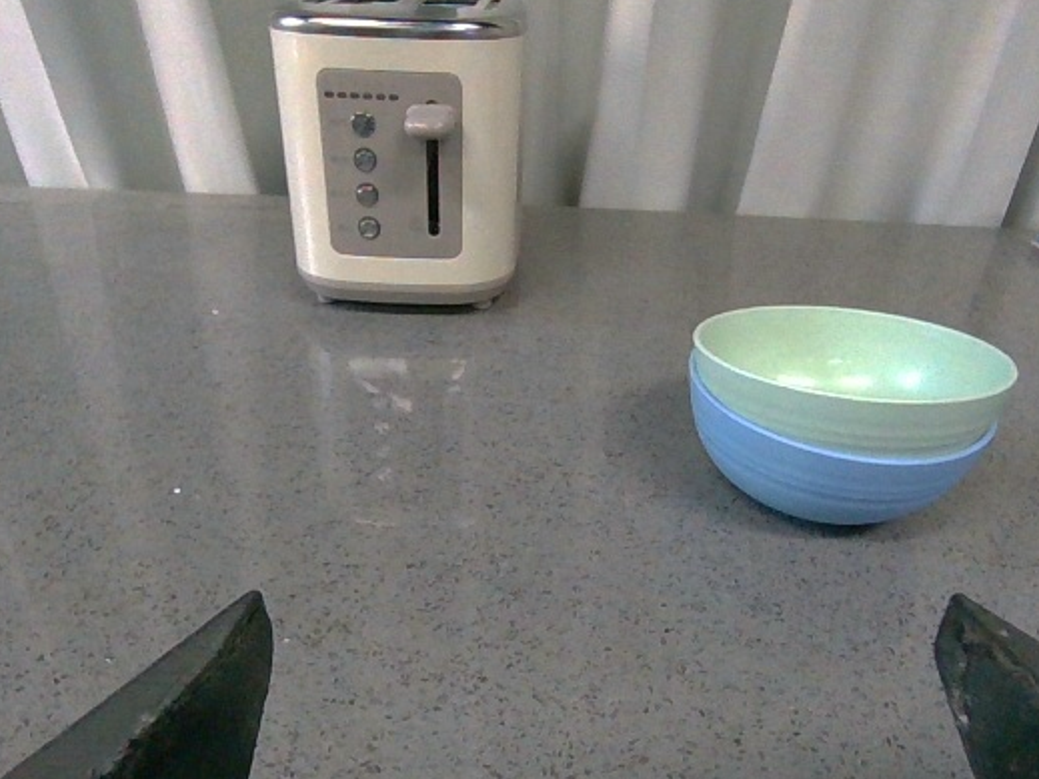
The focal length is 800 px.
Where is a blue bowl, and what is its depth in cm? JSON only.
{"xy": [805, 481], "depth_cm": 32.2}
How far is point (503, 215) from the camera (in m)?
0.52
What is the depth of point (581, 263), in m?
0.65
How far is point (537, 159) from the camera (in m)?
0.77
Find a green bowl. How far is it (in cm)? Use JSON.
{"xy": [907, 381], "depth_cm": 39.1}
